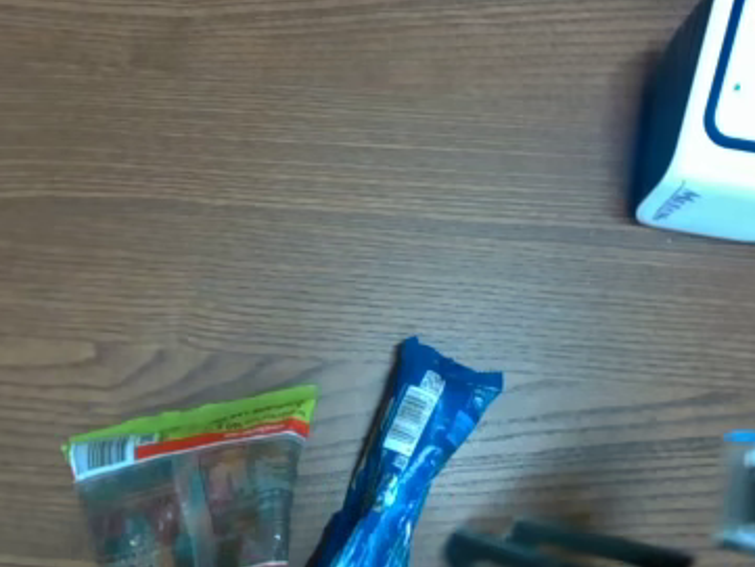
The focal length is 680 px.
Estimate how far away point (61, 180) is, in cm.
40.9
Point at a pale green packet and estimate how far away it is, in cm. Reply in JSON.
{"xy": [185, 471], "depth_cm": 35.0}
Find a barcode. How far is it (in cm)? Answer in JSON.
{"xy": [417, 402], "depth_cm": 35.9}
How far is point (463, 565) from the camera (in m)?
0.383
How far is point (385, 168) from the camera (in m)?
0.412
